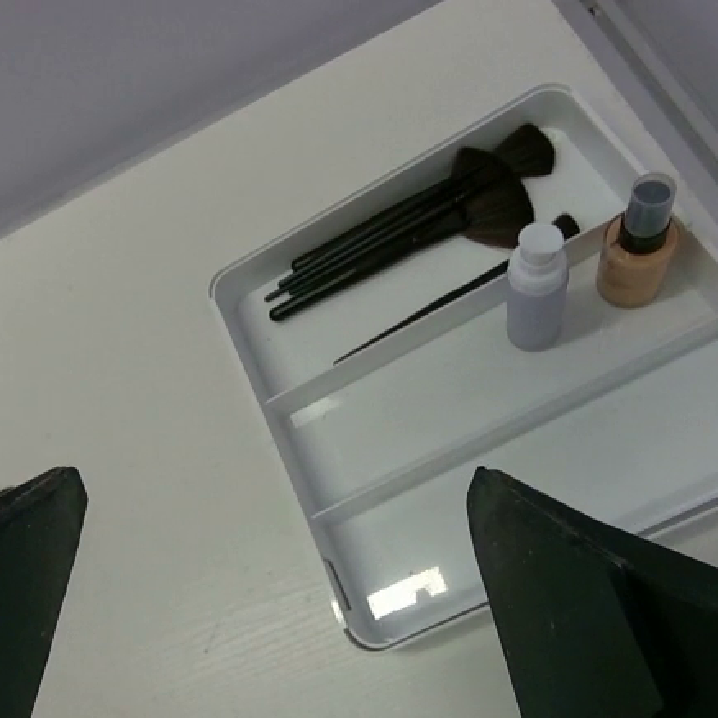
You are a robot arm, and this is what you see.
[INFO] Euclidean distance to the tan bottle seen at 643,238 from fingertips: 10.8 inches
[INFO] the white compartmented plastic tray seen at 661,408 approach depth from the fingertips: 5.8 inches
[INFO] TCP lateral offset to the white compartmented plastic tray: Right 8.5 inches
